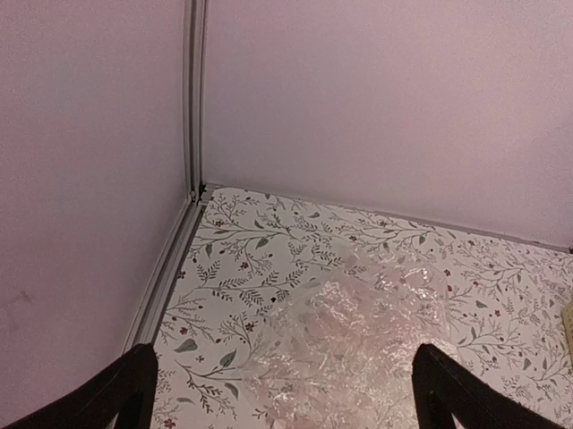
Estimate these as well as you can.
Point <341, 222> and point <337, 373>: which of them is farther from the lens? point <341, 222>
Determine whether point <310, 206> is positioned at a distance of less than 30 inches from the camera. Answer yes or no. yes
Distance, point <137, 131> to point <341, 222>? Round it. 17 inches
